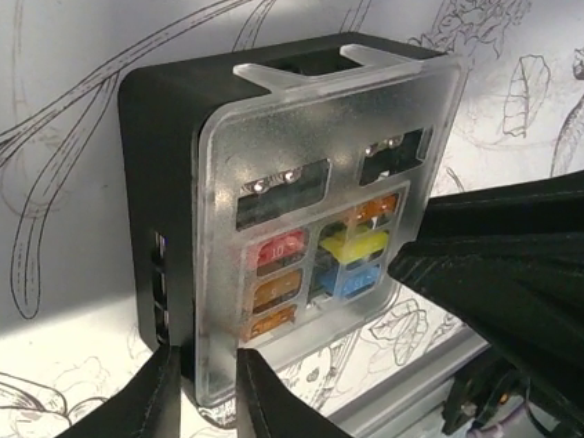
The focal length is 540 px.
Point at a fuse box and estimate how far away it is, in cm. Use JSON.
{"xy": [282, 162], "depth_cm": 12.0}
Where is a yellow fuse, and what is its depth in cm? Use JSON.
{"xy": [365, 245], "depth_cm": 15.6}
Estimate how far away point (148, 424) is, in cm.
8.9
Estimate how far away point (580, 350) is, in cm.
15.5
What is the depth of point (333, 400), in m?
0.287
